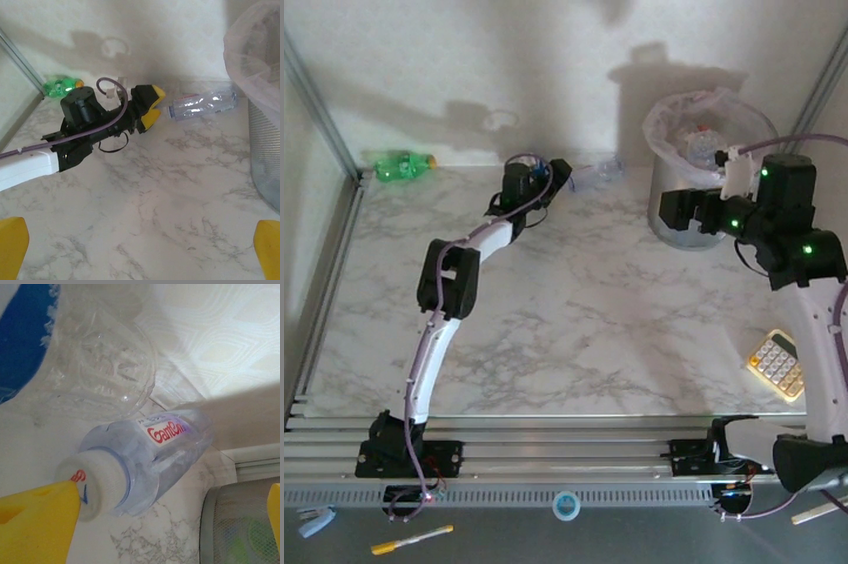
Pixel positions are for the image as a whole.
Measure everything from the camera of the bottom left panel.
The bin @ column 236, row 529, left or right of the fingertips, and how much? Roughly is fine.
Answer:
8 centimeters right
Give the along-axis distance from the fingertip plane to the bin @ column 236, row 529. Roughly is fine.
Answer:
Roughly 11 centimeters
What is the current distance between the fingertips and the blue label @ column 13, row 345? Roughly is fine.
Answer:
Roughly 7 centimeters
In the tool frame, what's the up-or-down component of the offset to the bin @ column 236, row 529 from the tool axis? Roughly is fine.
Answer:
18 centimeters down
